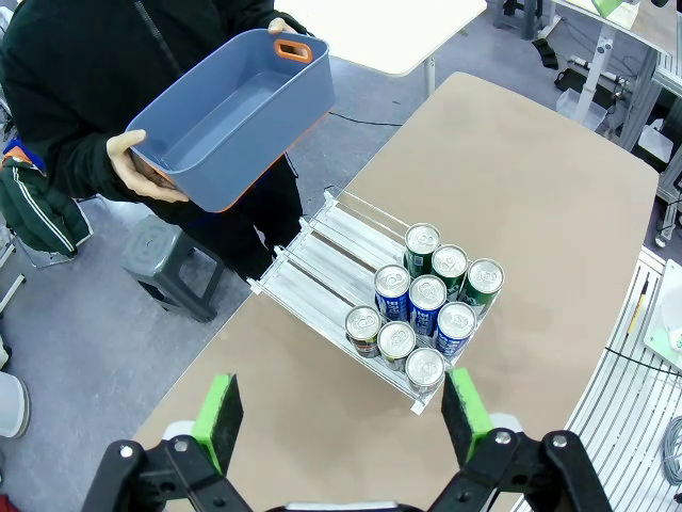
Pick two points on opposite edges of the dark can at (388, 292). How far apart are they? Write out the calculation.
Real size ≈ 4.4 cm
Edges: (375, 292), (407, 293)
Size in the image = √((407 - 375)² + (293 - 292)²) = 32 px
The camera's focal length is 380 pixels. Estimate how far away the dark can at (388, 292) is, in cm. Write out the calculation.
Depth = focal length · real size / size in the image = 380 · 4.4 / 32 = 52.3 cm
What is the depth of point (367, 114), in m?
2.170
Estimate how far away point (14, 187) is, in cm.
140.3
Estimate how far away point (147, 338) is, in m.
1.694
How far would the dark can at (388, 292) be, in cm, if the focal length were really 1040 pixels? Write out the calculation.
Depth = focal length · real size / size in the image = 1040 · 4.4 / 32 = 143.0 cm
